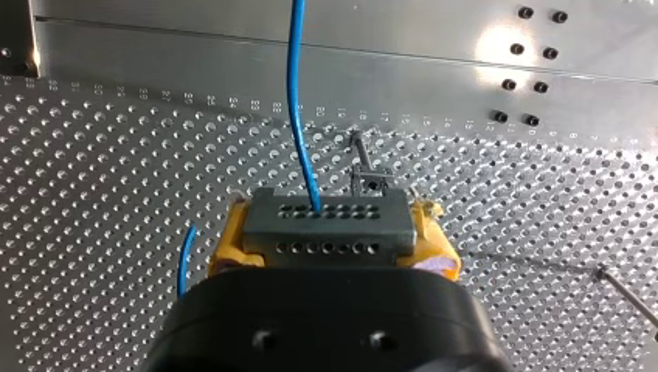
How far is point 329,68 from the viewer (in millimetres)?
438

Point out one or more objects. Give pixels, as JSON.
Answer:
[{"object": "grey connector", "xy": [326, 225]}, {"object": "cable", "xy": [294, 99]}]

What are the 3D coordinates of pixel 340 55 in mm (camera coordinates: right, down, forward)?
(9, -134, 434)

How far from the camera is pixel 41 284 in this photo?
52.2 cm

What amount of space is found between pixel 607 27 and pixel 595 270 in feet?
0.854

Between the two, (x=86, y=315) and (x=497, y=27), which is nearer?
(x=497, y=27)

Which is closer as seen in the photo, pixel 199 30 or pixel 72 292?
pixel 199 30

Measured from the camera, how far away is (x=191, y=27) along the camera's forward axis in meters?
0.421

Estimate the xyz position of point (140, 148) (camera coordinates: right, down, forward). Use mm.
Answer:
(-188, -50, 463)

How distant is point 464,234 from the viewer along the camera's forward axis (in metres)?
0.506

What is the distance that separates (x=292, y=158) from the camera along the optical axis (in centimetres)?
47.2

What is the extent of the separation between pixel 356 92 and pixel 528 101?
166 mm

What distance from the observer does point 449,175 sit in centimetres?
48.1

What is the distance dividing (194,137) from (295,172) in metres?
0.105

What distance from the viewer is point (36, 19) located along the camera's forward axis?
1.368 feet

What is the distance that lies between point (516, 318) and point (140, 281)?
0.433 metres

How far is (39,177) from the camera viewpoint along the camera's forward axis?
1.555 feet

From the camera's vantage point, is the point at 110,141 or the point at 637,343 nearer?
the point at 110,141
